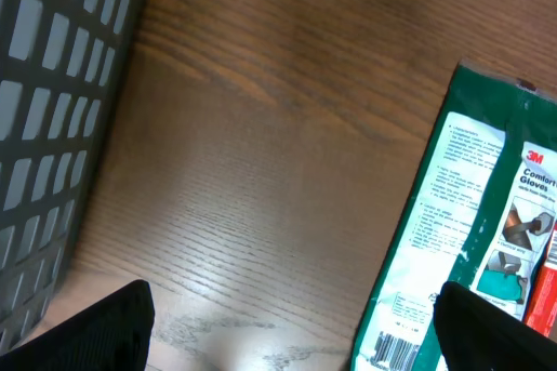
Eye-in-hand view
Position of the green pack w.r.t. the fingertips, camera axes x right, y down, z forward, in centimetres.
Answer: (18.4, -6.2, 19.6)
